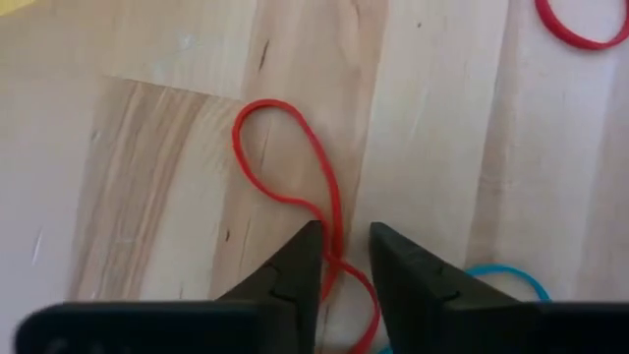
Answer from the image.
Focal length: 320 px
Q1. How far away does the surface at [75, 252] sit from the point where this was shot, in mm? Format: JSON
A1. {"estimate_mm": 66}

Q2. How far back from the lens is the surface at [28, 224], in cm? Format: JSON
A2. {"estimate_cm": 6.5}

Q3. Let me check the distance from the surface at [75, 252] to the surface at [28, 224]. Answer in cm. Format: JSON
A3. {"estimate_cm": 1.0}

